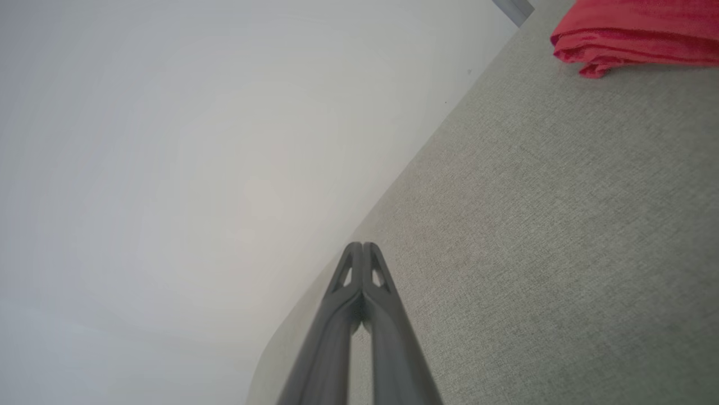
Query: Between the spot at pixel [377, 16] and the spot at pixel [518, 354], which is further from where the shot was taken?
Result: The spot at pixel [377, 16] lies farther out.
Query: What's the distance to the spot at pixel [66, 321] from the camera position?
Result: About 0.640 m.
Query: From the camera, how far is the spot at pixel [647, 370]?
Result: The camera is 0.110 m from the spot at pixel [647, 370].
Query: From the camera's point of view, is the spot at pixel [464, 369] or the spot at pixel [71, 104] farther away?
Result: The spot at pixel [71, 104] is the more distant one.
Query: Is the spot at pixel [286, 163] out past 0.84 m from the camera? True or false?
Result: False.
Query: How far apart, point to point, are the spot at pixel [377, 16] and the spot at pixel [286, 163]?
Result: About 0.303 m.
